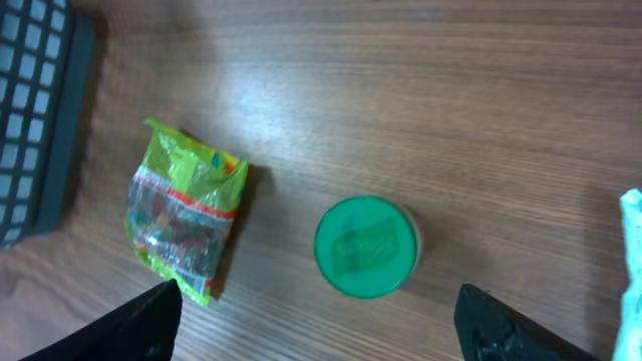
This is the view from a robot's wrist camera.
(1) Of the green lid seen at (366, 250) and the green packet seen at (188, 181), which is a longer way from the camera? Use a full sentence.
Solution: Looking at the green lid seen at (366, 250) and the green packet seen at (188, 181), the one further back is the green packet.
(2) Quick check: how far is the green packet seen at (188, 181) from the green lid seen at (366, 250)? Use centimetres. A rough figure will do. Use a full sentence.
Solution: The green packet seen at (188, 181) and the green lid seen at (366, 250) are 22 cm apart.
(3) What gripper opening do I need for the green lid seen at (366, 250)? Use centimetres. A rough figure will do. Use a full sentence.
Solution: The green lid seen at (366, 250) is approximately 7 cm in width.
